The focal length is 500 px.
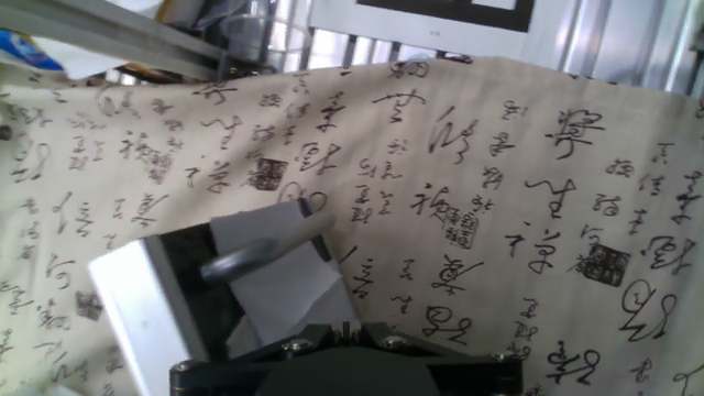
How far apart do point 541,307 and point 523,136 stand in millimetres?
144

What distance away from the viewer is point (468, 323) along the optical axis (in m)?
0.43

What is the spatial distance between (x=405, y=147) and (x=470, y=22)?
4.63 inches

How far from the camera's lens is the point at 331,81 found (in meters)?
0.42

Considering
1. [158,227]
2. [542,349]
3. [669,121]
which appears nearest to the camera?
[669,121]

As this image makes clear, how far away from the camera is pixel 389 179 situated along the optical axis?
1.434 ft

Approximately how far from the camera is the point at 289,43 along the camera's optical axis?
1.476 feet

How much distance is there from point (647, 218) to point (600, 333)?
0.333 ft

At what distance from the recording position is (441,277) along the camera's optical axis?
432 mm

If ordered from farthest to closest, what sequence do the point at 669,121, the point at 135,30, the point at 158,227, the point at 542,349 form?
the point at 158,227, the point at 542,349, the point at 669,121, the point at 135,30

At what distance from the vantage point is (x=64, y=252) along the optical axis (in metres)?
0.50

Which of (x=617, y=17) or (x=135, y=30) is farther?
(x=617, y=17)

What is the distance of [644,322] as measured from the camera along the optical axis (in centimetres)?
40.3

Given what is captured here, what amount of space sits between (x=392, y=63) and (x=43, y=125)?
35.3 centimetres

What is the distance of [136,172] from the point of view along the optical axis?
0.48 meters

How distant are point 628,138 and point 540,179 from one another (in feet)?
0.24

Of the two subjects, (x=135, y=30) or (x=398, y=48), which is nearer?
(x=135, y=30)

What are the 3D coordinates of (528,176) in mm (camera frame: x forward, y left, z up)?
(415, -144, 14)

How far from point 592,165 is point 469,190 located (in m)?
0.10

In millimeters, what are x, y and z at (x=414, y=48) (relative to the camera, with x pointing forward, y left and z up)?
(430, -51, 124)

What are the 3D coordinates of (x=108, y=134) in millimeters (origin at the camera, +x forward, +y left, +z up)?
(485, 240, 57)

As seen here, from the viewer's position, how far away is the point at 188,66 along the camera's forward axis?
1.268 feet

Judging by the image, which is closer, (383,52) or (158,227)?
(383,52)
